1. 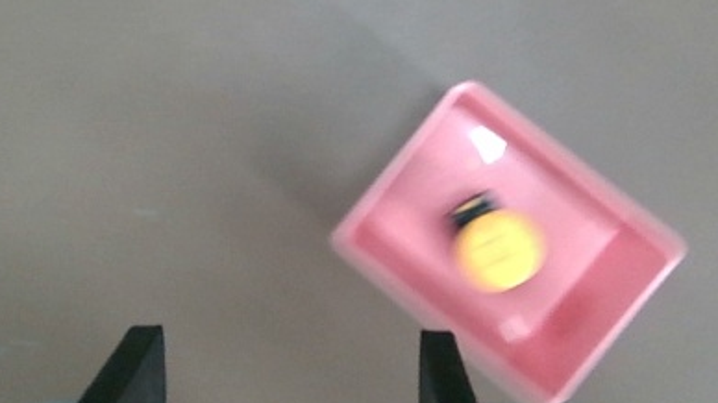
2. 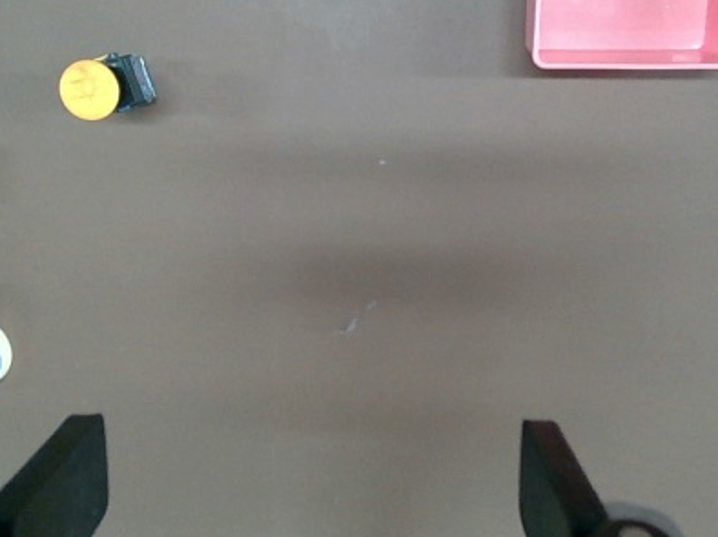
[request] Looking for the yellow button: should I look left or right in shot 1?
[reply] right
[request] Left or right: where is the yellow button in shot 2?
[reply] left
